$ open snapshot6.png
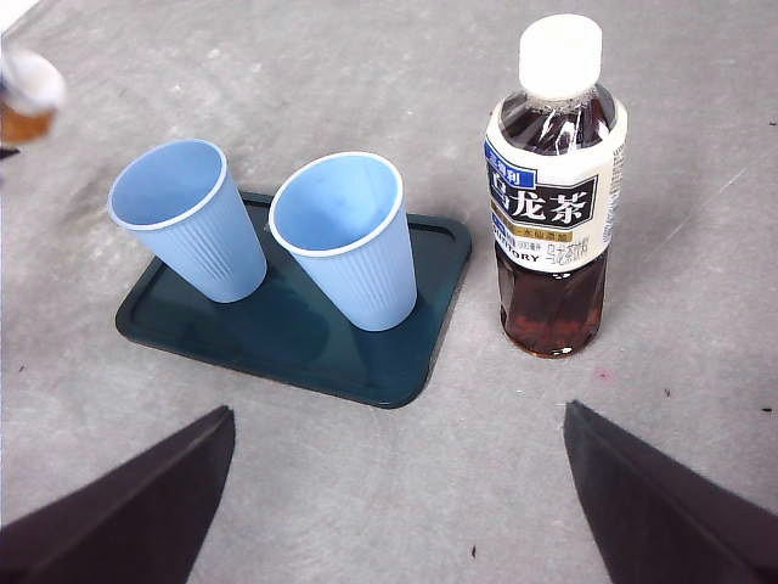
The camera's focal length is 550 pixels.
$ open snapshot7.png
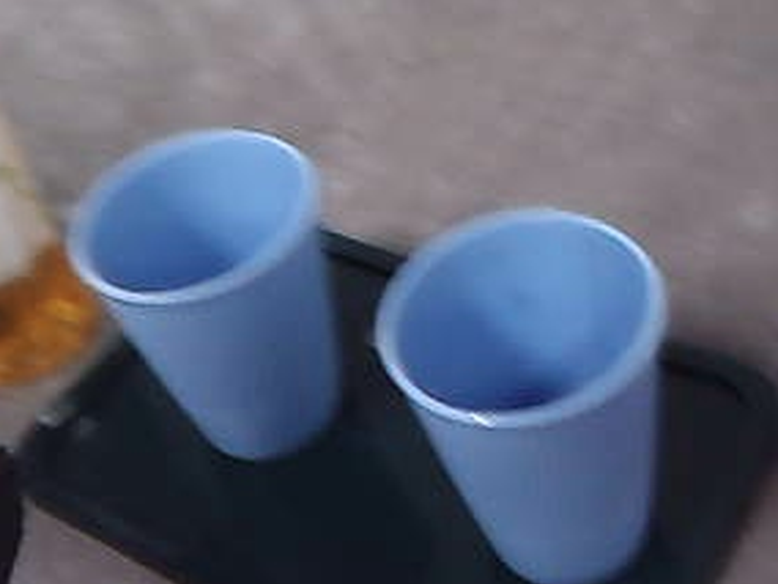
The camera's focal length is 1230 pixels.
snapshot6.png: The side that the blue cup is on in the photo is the left.
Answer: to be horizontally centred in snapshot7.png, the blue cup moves left.
